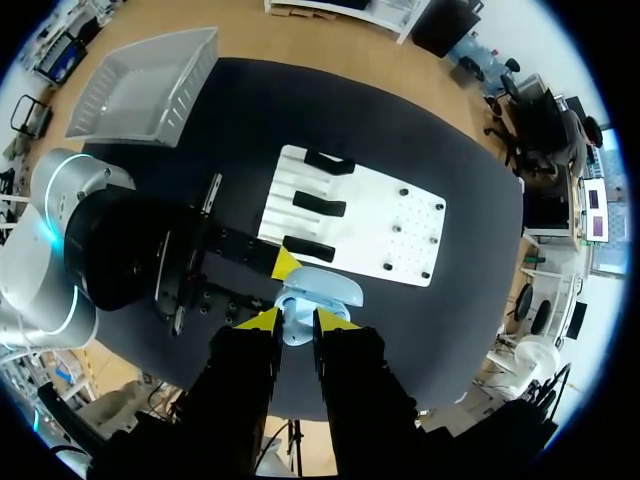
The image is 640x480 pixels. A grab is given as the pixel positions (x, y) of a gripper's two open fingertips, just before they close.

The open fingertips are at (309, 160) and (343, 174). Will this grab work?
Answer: No

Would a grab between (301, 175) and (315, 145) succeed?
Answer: Yes

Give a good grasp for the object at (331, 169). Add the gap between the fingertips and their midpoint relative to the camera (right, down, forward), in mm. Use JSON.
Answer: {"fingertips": [[323, 179], [329, 153]], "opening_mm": 41, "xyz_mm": [29, -96, 291]}

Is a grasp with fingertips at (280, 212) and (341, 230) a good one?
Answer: No

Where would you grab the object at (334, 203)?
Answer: [[313, 220], [320, 191]]

